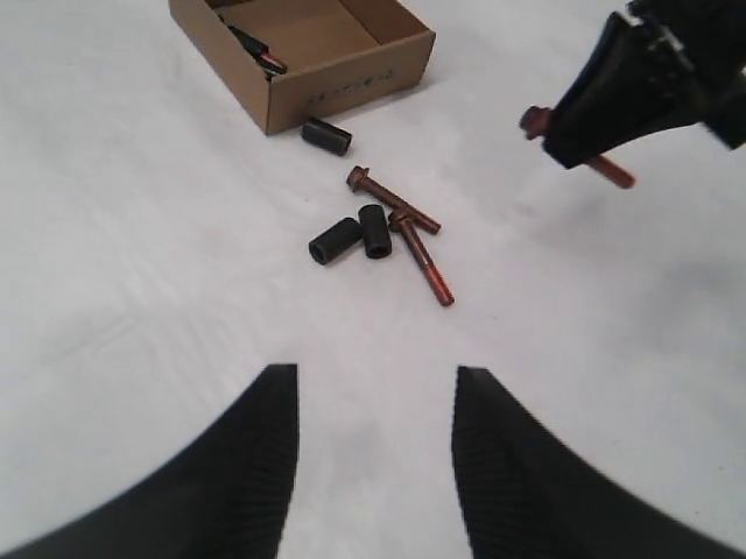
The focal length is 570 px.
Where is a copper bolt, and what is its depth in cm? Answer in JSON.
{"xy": [400, 220], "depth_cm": 38.7}
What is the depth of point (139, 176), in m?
0.378
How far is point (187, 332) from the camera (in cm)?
32.7
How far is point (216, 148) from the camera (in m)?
0.405
